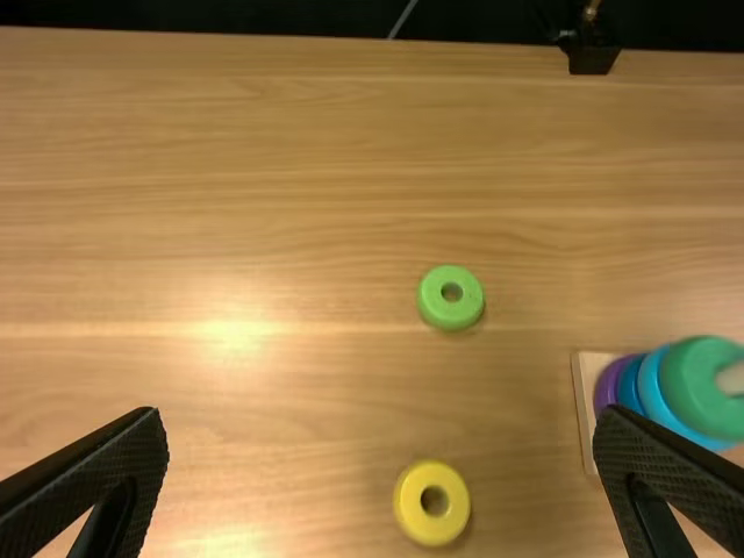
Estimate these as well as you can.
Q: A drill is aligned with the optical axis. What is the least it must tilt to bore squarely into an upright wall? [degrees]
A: 62
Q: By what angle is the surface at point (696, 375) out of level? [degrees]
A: 7
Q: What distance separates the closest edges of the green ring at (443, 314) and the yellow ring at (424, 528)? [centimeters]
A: 10
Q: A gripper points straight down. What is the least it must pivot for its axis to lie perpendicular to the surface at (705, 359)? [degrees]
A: 5
